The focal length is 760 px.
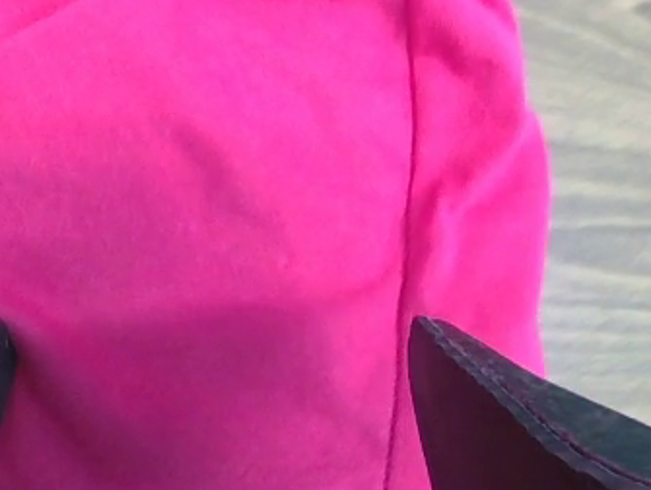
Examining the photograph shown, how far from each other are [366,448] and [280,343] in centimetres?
3.2

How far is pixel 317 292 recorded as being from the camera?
171 mm

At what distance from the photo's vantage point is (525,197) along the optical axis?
203 mm

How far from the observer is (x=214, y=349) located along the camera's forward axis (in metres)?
0.161

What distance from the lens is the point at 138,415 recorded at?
0.502ft

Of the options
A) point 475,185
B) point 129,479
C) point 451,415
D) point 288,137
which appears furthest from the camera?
point 475,185

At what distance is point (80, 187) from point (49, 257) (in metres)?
0.015

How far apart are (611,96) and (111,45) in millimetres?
154

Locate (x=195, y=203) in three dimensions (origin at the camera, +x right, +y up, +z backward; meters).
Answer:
(-0.028, 0.009, -0.160)

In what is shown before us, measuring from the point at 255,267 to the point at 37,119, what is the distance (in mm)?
55

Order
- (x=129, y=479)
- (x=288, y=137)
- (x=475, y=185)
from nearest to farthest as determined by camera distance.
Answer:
(x=129, y=479) < (x=288, y=137) < (x=475, y=185)

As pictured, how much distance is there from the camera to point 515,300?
0.659 ft

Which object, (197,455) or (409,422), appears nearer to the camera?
(197,455)

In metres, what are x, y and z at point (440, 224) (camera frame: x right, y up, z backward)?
(0.027, 0.005, -0.189)

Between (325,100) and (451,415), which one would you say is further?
(325,100)

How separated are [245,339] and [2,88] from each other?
72 mm

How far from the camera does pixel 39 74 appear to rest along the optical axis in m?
0.147

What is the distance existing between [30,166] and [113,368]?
0.044m

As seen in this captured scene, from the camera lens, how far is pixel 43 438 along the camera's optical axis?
14.6 cm

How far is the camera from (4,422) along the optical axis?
14.3 cm

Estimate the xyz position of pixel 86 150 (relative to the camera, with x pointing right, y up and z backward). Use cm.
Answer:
(-4.8, 1.9, -14.9)

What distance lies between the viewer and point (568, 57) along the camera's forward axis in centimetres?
23.1

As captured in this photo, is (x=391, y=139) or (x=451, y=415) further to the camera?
(x=391, y=139)
